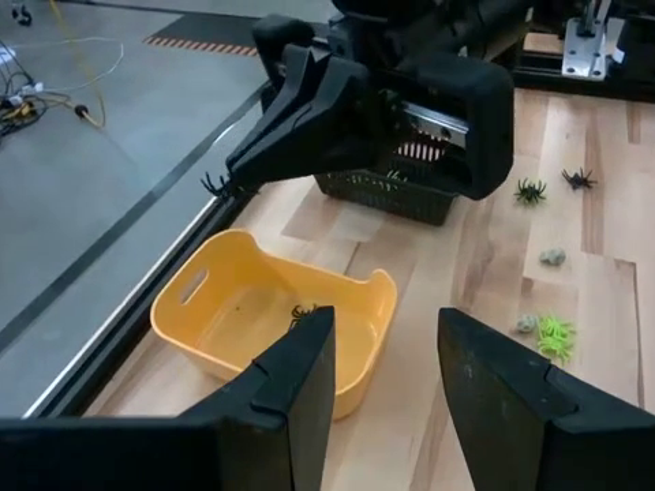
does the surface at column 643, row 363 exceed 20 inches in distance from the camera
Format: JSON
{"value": false}
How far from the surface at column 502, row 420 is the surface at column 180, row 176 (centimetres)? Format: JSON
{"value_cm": 196.1}
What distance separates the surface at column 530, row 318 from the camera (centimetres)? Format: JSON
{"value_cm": 32.5}
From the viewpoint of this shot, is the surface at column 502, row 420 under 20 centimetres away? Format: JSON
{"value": true}
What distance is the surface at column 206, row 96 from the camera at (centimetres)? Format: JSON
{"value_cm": 236.3}
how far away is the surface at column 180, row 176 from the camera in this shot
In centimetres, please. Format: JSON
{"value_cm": 189.4}
